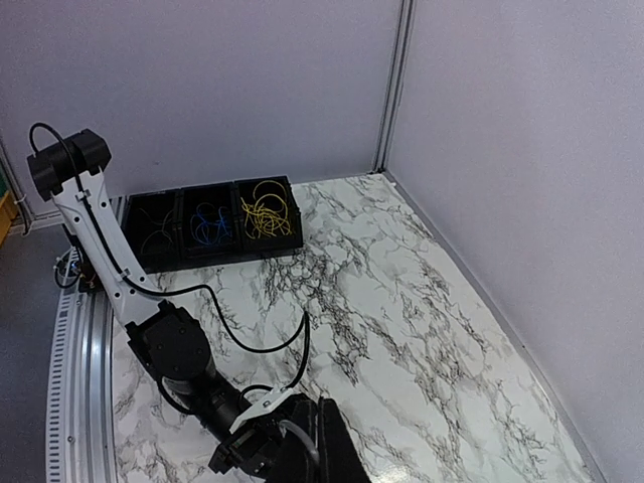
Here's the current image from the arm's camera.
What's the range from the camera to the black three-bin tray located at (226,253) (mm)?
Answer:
The distance between the lens and the black three-bin tray located at (226,253) is 657 mm.
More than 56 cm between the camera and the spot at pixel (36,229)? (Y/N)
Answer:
Y
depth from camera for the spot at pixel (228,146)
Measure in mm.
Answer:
From where the picture was taken, the spot at pixel (228,146) is about 843 mm away.
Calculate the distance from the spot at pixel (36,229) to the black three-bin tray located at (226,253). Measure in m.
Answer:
The 3D distance between the spot at pixel (36,229) and the black three-bin tray located at (226,253) comes to 0.559 m.
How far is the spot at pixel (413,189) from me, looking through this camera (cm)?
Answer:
Measured from the camera, the spot at pixel (413,189) is 88.8 cm away.
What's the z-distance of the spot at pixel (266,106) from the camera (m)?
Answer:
The spot at pixel (266,106) appears at a camera distance of 0.804 m.
